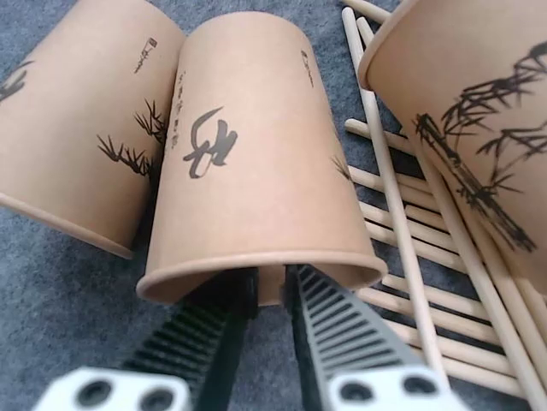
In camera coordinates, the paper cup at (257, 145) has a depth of 4.0 inches.
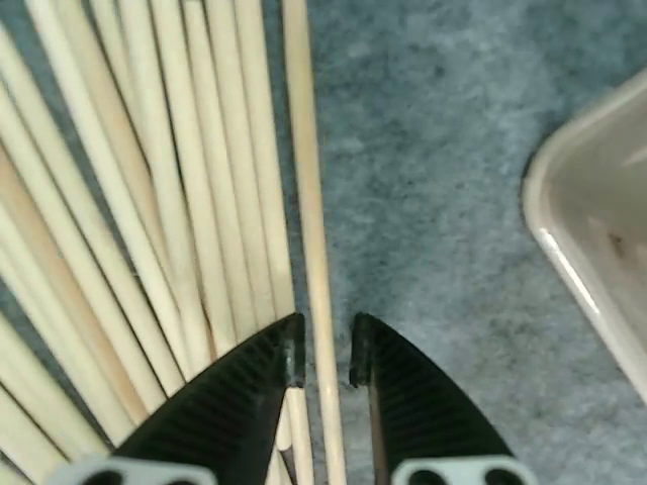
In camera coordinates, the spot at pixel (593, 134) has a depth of 4.2 inches.
